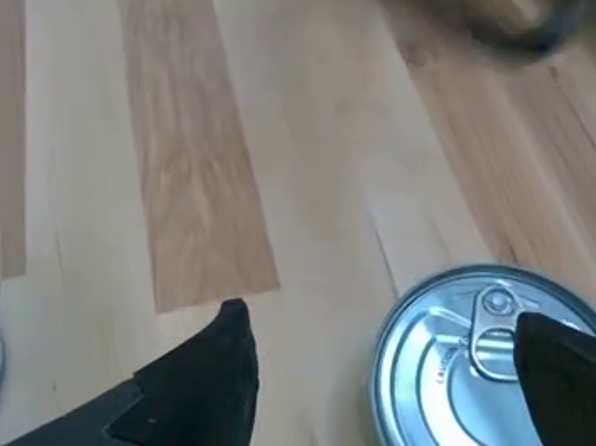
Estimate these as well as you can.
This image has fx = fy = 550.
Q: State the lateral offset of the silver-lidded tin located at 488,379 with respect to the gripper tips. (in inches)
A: right by 1.3
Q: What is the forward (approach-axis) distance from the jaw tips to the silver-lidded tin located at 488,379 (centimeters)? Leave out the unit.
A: 4.6
